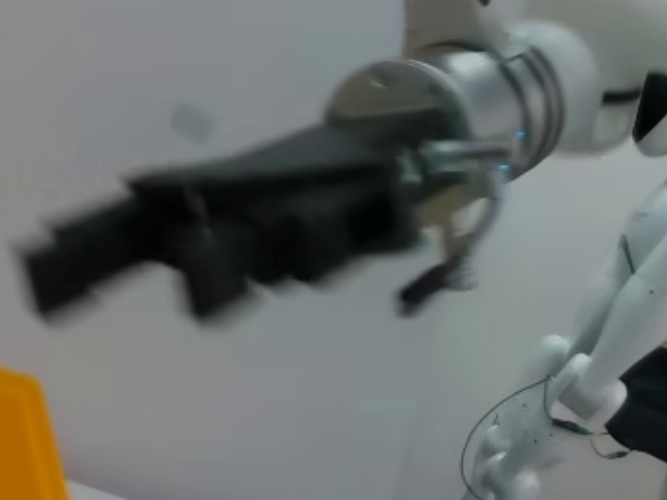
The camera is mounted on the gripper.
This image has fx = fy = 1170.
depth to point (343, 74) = 81.0 centimeters.
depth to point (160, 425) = 82.5 centimeters.
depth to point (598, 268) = 228.6 centimeters.
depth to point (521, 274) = 230.5 centimeters.
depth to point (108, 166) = 82.5 centimeters.
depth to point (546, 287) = 230.4 centimeters.
